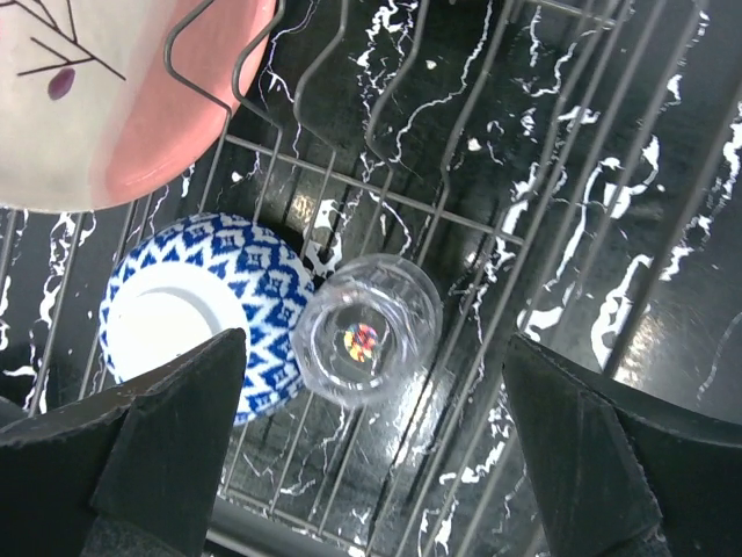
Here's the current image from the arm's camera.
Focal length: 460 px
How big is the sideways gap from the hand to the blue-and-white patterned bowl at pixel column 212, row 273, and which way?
left by 0.071 m
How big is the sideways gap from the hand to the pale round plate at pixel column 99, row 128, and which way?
left by 0.107 m
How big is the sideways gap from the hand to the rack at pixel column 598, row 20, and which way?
right by 0.116 m
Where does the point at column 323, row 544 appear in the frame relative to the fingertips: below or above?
below
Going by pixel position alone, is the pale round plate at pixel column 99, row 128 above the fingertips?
yes
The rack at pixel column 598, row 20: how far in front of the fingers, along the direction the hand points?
0.168 m
